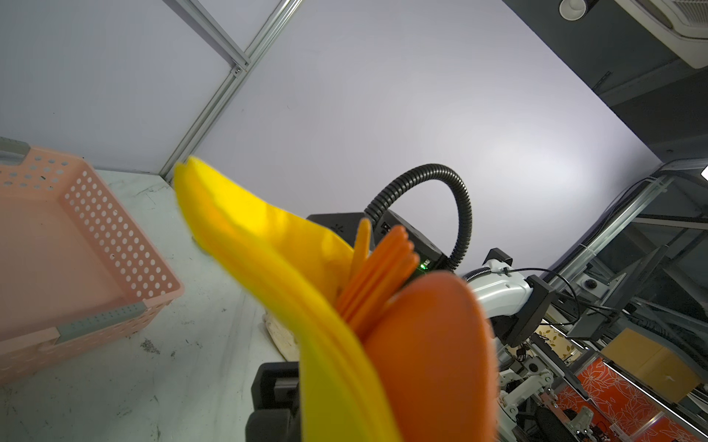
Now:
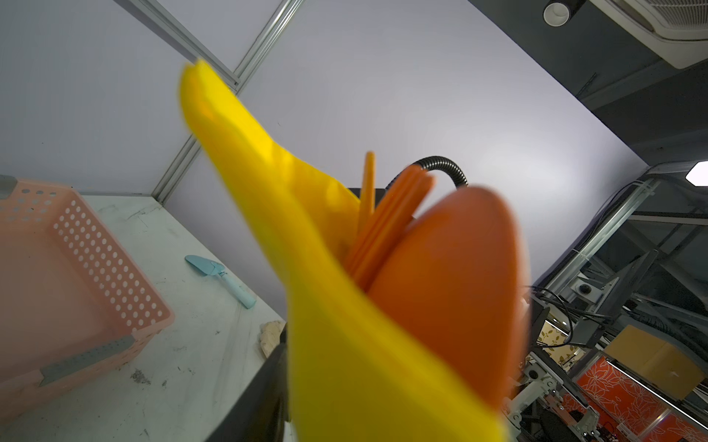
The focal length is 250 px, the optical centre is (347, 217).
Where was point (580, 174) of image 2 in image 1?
[591, 169]
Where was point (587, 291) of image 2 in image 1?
[593, 286]
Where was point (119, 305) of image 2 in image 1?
[129, 276]
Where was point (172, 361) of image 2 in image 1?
[180, 333]
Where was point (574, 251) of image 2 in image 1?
[581, 246]
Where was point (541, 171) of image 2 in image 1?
[553, 164]
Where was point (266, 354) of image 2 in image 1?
[271, 335]
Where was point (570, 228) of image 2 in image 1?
[578, 223]
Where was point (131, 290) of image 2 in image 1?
[141, 261]
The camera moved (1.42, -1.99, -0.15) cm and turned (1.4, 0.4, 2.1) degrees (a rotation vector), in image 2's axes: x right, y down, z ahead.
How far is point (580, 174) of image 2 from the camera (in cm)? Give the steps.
Match in image 1: (591, 169)
Lens distortion: small
With the camera's turn undone = (591, 169) rotated by (-1.4, -0.4, -2.1) degrees = (585, 167)
Shift in y = 167 - 174 = -7 px, too small to triangulate
Depth: about 66.1 cm
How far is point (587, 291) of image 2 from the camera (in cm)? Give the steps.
Match in image 1: (593, 286)
Lens distortion: small
With the camera's turn undone = (593, 286) rotated by (-1.4, -0.4, -2.1) degrees = (594, 283)
Shift in y = 283 - 291 = -8 px, too small to triangulate
Depth: about 63.6 cm
